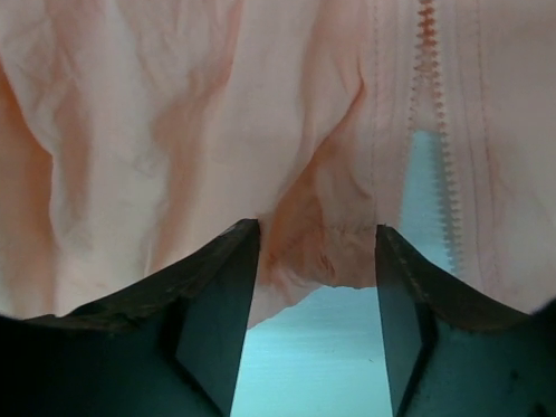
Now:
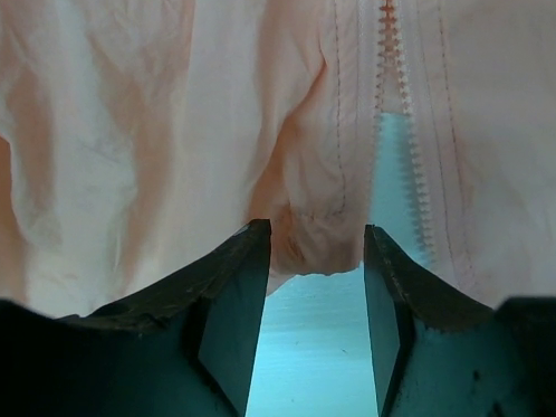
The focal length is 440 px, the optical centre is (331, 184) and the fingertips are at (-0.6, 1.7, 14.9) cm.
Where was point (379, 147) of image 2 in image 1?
[414, 164]
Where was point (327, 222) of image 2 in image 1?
[358, 237]
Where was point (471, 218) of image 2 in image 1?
[501, 234]
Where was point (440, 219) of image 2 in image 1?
[471, 234]
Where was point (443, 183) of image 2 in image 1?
[476, 201]
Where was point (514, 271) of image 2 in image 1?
[540, 286]
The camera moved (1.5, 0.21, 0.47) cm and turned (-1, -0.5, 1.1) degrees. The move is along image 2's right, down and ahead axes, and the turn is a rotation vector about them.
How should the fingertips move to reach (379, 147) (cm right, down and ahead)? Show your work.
Same point in image 1: (414, 164)
Lens distortion: small
Corrected for the turn = (414, 164) rotated by (1, 0.5, -1.1) degrees = (418, 155)
Parallax in x = 418 - 379 = 39 px
Pixels from centre = 418 - 331 = 87 px
Depth = (focal length · move right - pixels from centre · move ahead) / parallax = (440 · 1.5 - 87 · 0.47) / 39 = (660 - 40.89) / 39 = 619.11 / 39 = 15.9 cm
Right of the camera = (x - centre x) · depth / focal length = (379 - 331) · 15.9 / 440 = 1.7 cm
Down from the camera = (y - centre y) · depth / focal length = (147 - 184) · 15.9 / 440 = -1.3 cm
From the fingertips = (right, down, depth) - fingertips = (1.7, -1.3, 15.9) - (-0.6, 1.7, 14.9) = (2.3, -3.0, 1.0) cm
Is that point where the fingertips would close? no
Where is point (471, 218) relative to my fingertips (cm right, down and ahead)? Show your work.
Same point in image 1: (501, 234)
Lens distortion: small
Corrected for the turn = (501, 234) rotated by (1, 0.5, -1.1) degrees = (506, 223)
Parallax in x = 506 - 471 = 35 px
Pixels from centre = 506 - 331 = 175 px
Depth = (focal length · move right - pixels from centre · move ahead) / parallax = (440 · 1.5 - 175 · 0.47) / 35 = (660 - 82.25) / 35 = 577.75 / 35 = 16.5 cm
Right of the camera = (x - centre x) · depth / focal length = (471 - 331) · 16.5 / 440 = 5.2 cm
Down from the camera = (y - centre y) · depth / focal length = (218 - 184) · 16.5 / 440 = 1.3 cm
From the fingertips = (right, down, depth) - fingertips = (5.2, 1.3, 16.5) - (-0.6, 1.7, 14.9) = (5.8, -0.4, 1.6) cm
Is that point where the fingertips would close? no
